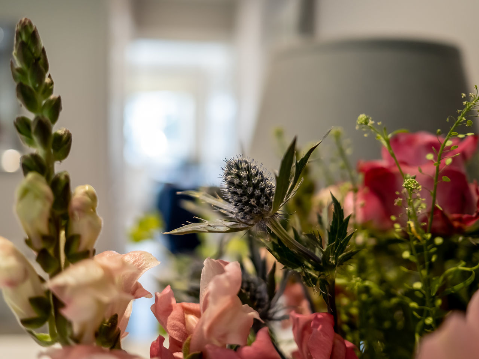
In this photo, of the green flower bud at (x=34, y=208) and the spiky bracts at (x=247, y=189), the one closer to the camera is the green flower bud.
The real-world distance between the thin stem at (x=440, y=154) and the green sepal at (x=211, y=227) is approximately 0.089 m.
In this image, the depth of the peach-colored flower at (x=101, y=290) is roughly 0.183 m.
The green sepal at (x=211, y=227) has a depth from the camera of 0.220 m.
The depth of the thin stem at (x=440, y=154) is 0.221 m.
